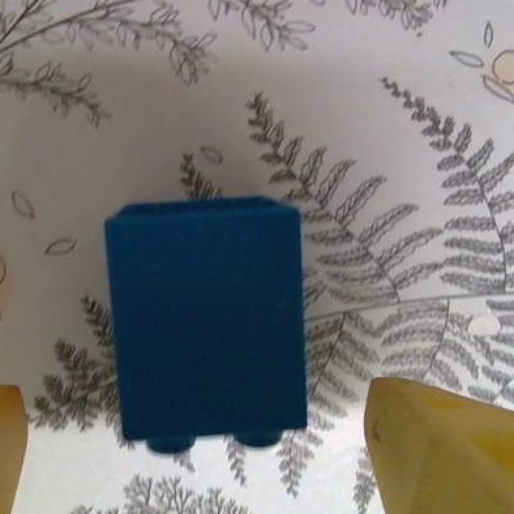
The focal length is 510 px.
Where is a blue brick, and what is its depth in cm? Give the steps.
Location: (205, 278)
Endpoints: (115, 329), (303, 318)
Apparent size = √((303 - 115)² + (329 - 318)²) = 188 px
Actual size ≈ 3.1 cm
Distance = focal length · actual size / apparent size = 510 · 3.1 / 188 = 8.4 cm
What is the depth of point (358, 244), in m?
0.114
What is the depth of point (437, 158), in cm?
11.3
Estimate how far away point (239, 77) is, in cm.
11.0
